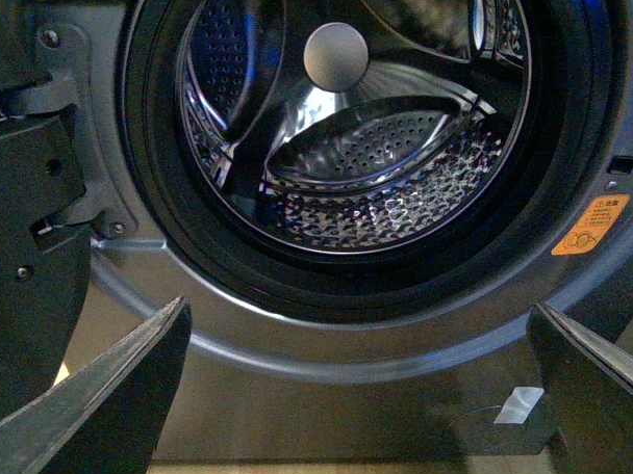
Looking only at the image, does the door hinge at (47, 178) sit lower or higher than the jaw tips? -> Higher
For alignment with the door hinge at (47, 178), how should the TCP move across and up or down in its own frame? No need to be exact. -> Left 19cm; down 4cm
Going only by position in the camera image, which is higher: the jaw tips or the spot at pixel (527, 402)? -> The jaw tips
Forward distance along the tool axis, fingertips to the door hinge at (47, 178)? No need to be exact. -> About 18cm
